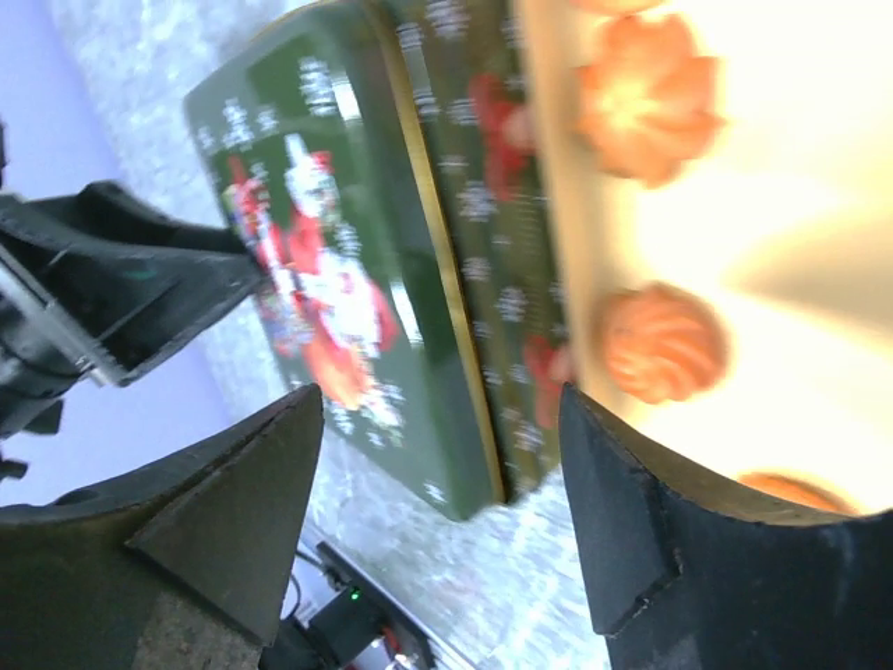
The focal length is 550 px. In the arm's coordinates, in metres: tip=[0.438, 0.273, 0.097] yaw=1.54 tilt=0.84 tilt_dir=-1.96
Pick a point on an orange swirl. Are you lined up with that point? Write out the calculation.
Orange swirl: at (662, 338)
Going straight down, the gripper lands at: (551, 328)
Offset right in the image ≈ 0.027 m
Offset up in the image ≈ -0.001 m
Image right, in the arm's axes = (cos(yaw), sin(yaw)) = (cos(1.54), sin(1.54)) = (0.031, 1.000)
Image up, in the arm's axes = (-sin(yaw), cos(yaw)) = (-1.000, 0.031)
Move = offset right × image right + offset up × image up = 0.027 × (0.031, 1.000) + (-0.001) × (-1.000, 0.031) = (0.002, 0.027) m
New position = tip + move = (0.438, 0.273) + (0.002, 0.027) = (0.440, 0.300) m
Distance to move = √(0.002² + 0.027²) = 0.027 m
Lined up (within 0.02 m)? 0.027 ≥ 0.02, so no
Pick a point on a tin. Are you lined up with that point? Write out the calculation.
Tin: at (304, 129)
Going straight down, the gripper lands at: (551, 328)
Offset right in the image ≈ -0.071 m
Offset up in the image ≈ 0.056 m
Image right, in the arm's axes = (cos(yaw), sin(yaw)) = (cos(1.54), sin(1.54)) = (0.031, 1.000)
Image up, in the arm's axes = (-sin(yaw), cos(yaw)) = (-1.000, 0.031)
Move = offset right × image right + offset up × image up = -0.071 × (0.031, 1.000) + 0.056 × (-1.000, 0.031) = (-0.058, -0.069) m
New position = tip + move = (0.438, 0.273) + (-0.058, -0.069) = (0.380, 0.204) m
Distance to move = √((-0.058)² + (-0.069)²) = 0.090 m
Lined up (within 0.02 m)? 0.090 ≥ 0.02, so no
